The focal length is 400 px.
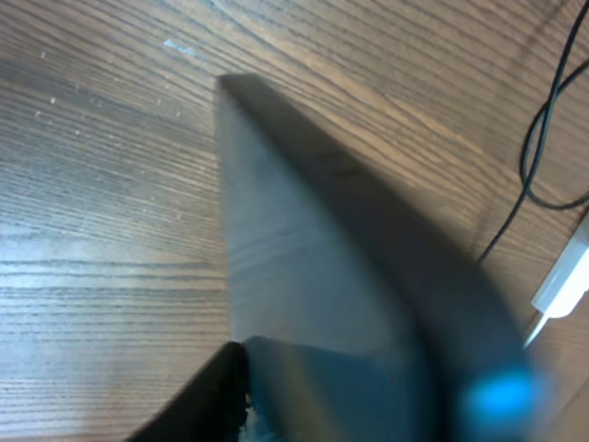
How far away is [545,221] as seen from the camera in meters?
0.44

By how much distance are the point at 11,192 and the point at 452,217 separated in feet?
1.13

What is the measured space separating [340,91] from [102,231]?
183mm

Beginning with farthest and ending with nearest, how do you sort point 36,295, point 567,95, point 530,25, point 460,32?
point 567,95
point 530,25
point 460,32
point 36,295

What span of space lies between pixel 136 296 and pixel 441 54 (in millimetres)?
284

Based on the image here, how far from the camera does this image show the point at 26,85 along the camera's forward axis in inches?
8.23

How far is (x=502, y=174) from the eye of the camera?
0.38 metres

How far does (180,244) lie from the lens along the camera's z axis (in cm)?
28.4

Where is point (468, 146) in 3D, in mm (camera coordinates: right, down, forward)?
(151, -65, 341)

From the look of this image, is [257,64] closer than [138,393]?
Yes

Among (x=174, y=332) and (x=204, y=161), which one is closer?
(x=204, y=161)

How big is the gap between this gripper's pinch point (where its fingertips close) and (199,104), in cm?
19.2

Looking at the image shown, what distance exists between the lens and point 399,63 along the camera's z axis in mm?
281

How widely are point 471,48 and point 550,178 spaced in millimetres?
191

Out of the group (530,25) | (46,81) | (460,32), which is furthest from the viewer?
(530,25)

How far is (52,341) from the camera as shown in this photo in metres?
0.28

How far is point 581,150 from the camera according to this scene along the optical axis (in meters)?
0.40

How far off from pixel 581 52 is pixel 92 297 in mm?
445

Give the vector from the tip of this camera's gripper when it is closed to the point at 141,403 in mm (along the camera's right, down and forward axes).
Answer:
(-132, 121, 245)

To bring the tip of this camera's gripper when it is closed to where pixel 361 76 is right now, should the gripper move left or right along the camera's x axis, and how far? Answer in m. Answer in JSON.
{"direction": "right", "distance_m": 0.045}

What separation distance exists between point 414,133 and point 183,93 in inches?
7.00

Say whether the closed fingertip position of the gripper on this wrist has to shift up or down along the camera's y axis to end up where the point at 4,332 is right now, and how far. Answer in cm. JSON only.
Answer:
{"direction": "down", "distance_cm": 4.0}

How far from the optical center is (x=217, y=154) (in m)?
0.26

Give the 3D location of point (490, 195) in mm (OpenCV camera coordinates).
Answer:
(191, -25, 382)

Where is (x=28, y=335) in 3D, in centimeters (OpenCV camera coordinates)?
(-18.1, 7.8, 27.4)

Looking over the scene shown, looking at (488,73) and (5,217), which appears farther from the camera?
(488,73)

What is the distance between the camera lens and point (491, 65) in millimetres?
311
